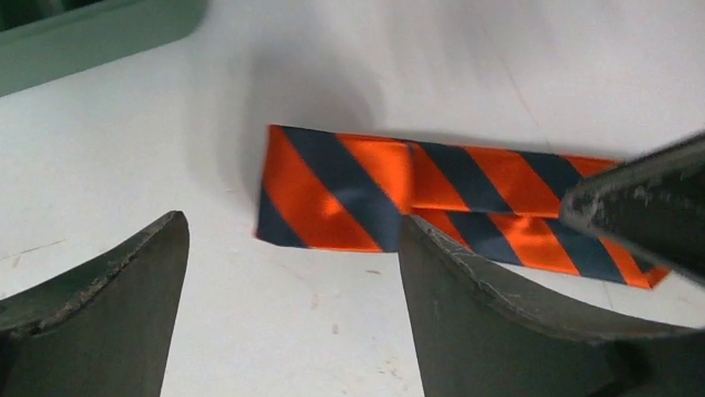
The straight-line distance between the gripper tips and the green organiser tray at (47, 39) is 124 millimeters.
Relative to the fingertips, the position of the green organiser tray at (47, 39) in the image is higher.
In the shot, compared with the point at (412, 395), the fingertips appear higher.
